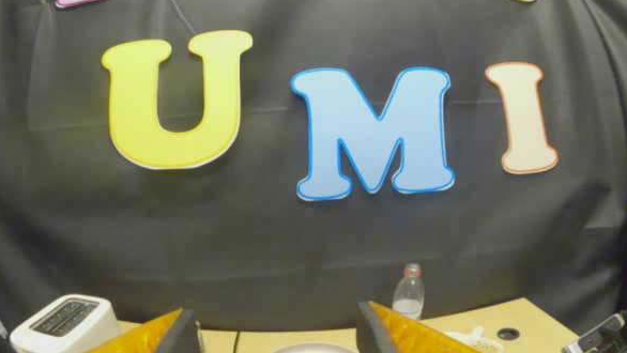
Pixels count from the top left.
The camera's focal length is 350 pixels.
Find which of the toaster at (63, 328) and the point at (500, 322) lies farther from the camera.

the point at (500, 322)

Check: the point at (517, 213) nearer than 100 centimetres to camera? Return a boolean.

true

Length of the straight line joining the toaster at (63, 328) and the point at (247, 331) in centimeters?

46.7 centimetres

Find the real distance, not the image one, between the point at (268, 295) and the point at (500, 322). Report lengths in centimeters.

58.9 centimetres

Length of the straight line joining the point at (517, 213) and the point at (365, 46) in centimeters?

60.5 centimetres

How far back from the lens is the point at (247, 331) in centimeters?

78.3 centimetres

